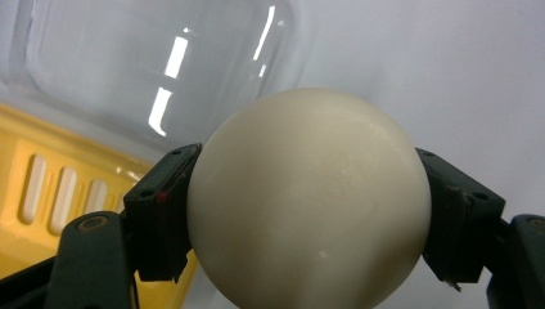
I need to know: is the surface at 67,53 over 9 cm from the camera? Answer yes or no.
yes
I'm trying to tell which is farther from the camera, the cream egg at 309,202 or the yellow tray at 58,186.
yellow tray
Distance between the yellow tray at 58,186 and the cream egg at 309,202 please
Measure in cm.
14.9
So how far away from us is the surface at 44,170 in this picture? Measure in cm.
14.8
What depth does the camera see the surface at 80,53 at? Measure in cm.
14.7
